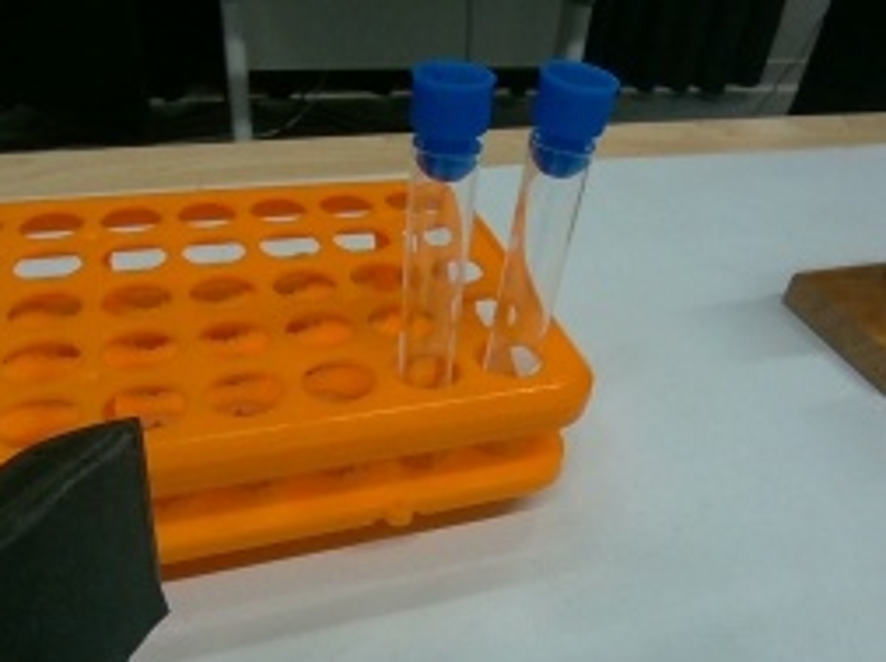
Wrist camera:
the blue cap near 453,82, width 1.5 centimeters
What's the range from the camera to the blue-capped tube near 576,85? 15.1 centimeters
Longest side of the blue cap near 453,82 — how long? 2.3 centimeters
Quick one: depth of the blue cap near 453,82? 14.9 centimeters
